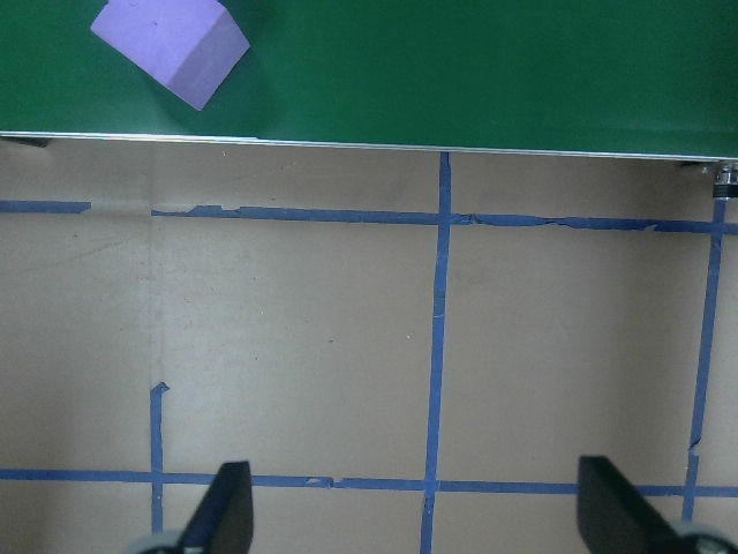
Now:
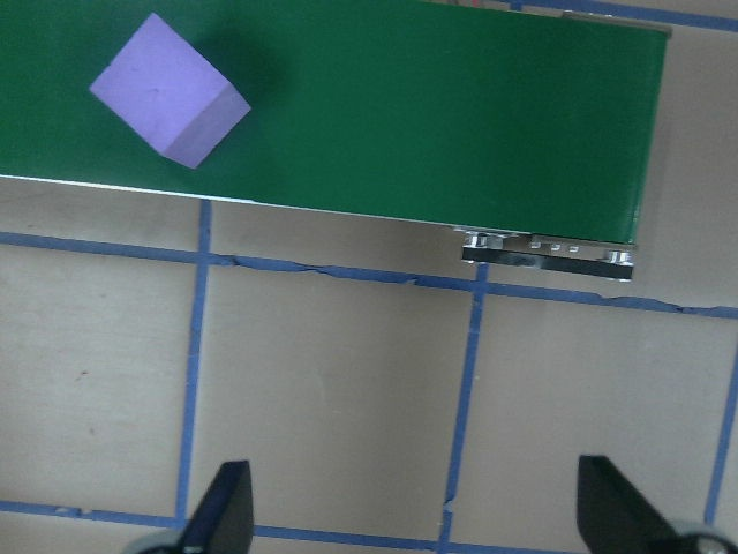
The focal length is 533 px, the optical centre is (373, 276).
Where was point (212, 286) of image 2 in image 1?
[454, 247]
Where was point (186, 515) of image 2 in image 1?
[435, 476]
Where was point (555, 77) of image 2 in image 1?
out of view
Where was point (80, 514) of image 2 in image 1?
[331, 483]
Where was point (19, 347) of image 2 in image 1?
[267, 321]
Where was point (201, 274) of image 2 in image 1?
[442, 235]
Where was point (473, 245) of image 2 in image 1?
[728, 181]
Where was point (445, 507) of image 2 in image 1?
[691, 451]
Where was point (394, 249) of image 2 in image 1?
[632, 196]
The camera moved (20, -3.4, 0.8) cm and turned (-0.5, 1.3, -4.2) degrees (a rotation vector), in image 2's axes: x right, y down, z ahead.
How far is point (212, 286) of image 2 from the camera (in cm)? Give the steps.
Match in image 1: (454, 247)
Lens distortion: small
Without the rotation = (454, 247) rotated by (0.5, -1.3, 4.2) degrees = (444, 248)
Parallax in x = 444 - 212 = 232 px
Pixels from centre = 444 - 373 = 71 px
Depth = (focal length · move right - pixels from centre · move ahead) / parallax = (533 · 20 - 71 · 0.8) / 232 = (10660 - 56.8) / 232 = 10603.2 / 232 = 45.7 cm
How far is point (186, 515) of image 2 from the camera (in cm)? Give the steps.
Match in image 1: (435, 476)
Lens distortion: small
Without the rotation = (435, 476) rotated by (0.5, -1.3, 4.2) degrees = (408, 474)
Parallax in x = 408 - 186 = 222 px
Pixels from centre = 408 - 373 = 35 px
Depth = (focal length · move right - pixels from centre · move ahead) / parallax = (533 · 20 - 35 · 0.8) / 222 = (10660 - 28) / 222 = 10632 / 222 = 47.9 cm
